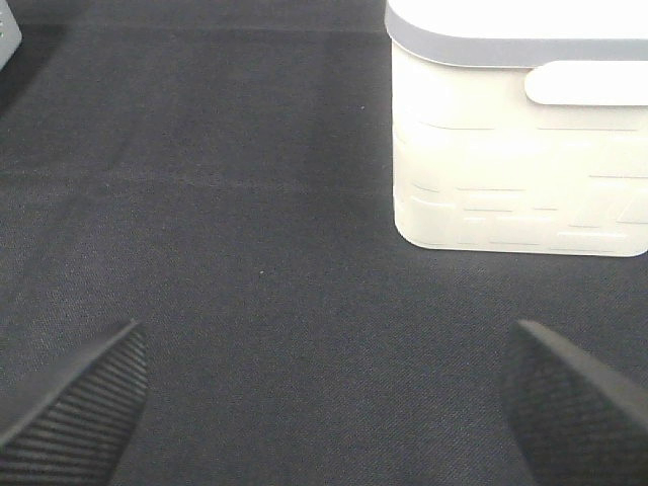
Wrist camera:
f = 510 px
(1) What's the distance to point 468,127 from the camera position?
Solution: 12.3 in
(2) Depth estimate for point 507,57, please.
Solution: 10.6 in
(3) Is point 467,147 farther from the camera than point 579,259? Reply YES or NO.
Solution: NO
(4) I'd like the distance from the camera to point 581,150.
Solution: 12.6 in
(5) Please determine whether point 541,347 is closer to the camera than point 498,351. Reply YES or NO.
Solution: YES
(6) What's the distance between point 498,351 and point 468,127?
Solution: 6.6 in
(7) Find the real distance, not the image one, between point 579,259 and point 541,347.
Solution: 13.9 in
